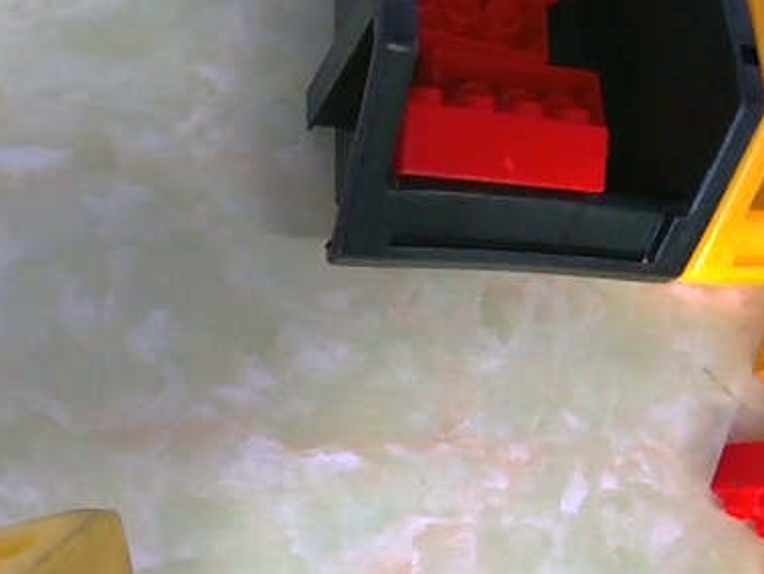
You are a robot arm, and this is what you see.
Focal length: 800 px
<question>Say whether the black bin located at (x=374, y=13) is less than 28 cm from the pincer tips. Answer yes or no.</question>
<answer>yes</answer>
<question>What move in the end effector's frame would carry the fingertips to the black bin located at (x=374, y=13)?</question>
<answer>2.1 cm left, 2.9 cm up, 12.8 cm forward</answer>
